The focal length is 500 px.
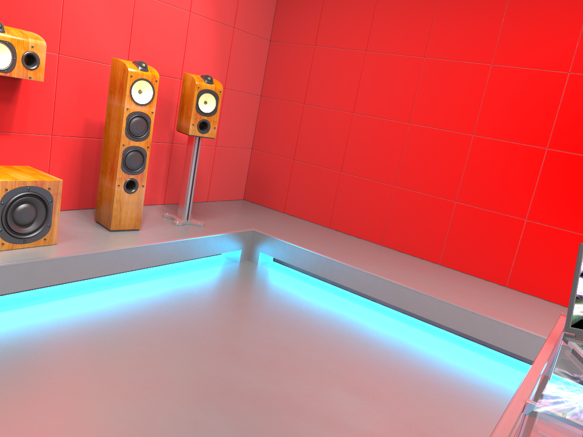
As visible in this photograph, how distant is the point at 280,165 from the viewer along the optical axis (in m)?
4.65

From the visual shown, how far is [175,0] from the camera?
367 cm

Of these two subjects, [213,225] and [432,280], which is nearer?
[432,280]

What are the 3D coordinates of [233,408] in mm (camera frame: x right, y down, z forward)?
(-233, 761, 2017)

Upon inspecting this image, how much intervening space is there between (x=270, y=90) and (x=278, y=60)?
275mm

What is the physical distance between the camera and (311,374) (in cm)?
240

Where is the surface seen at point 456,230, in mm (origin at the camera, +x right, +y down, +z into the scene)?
(1233, 92, 3776)

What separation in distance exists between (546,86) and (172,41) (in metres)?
2.65

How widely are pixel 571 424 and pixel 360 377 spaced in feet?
4.93

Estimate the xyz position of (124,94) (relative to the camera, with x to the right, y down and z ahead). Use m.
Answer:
(-0.98, -0.73, 2.97)

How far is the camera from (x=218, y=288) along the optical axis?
3231 millimetres

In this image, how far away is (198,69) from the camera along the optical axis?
4021mm

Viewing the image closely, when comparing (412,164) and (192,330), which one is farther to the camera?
(412,164)

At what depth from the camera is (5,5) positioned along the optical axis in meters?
2.78

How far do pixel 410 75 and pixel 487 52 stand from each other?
58cm

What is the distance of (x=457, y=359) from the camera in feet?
9.40

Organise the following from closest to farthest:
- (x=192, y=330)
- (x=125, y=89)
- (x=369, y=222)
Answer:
1. (x=192, y=330)
2. (x=125, y=89)
3. (x=369, y=222)

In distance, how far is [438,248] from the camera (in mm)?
3865

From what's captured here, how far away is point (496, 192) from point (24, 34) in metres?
3.13

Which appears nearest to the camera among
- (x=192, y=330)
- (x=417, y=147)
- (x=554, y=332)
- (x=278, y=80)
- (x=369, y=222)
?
(x=554, y=332)

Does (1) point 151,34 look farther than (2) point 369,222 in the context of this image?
No

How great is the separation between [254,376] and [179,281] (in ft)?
3.71

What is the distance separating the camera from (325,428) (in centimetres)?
200
